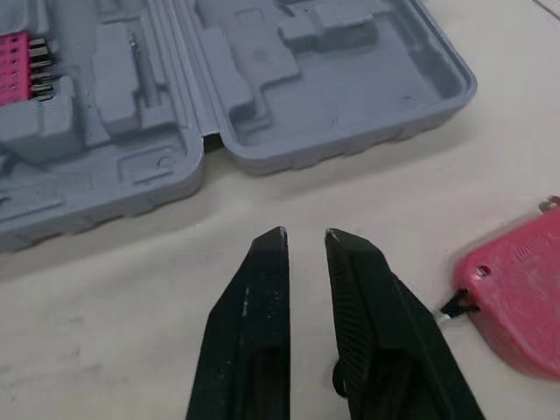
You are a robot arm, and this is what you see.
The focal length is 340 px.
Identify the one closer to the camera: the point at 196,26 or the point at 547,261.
The point at 547,261
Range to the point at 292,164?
Approx. 0.146 metres
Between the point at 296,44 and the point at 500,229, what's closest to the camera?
The point at 500,229
